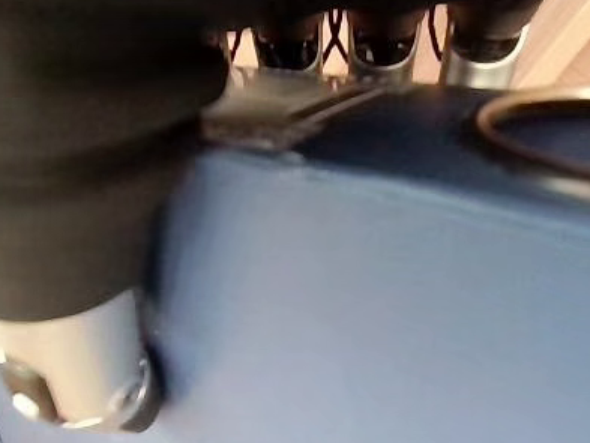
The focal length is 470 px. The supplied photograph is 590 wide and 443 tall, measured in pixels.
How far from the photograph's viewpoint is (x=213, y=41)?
2.65 inches

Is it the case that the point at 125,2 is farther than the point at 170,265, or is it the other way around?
the point at 170,265

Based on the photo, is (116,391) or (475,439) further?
(116,391)

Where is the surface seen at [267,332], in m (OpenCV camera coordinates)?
(-0.004, 0.018, 0.073)

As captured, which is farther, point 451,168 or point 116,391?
point 116,391

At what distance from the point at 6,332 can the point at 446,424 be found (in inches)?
2.70

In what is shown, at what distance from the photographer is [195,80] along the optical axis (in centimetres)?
6.5

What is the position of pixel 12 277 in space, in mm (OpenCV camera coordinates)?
(-41, 8, 67)

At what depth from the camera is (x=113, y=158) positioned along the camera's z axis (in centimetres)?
6.3

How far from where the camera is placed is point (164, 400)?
0.315 ft

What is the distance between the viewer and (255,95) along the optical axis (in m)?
0.091

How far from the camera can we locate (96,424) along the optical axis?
85mm

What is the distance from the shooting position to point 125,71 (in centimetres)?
5.7

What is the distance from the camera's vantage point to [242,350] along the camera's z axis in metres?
0.078

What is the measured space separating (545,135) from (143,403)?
84 millimetres

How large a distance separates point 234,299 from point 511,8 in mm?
75

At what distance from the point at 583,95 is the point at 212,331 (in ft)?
0.224

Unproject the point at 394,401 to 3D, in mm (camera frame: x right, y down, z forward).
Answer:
(14, 25, 64)

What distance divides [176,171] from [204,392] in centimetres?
4.4

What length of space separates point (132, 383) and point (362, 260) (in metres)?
0.054

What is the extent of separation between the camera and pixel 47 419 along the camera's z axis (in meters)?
0.082
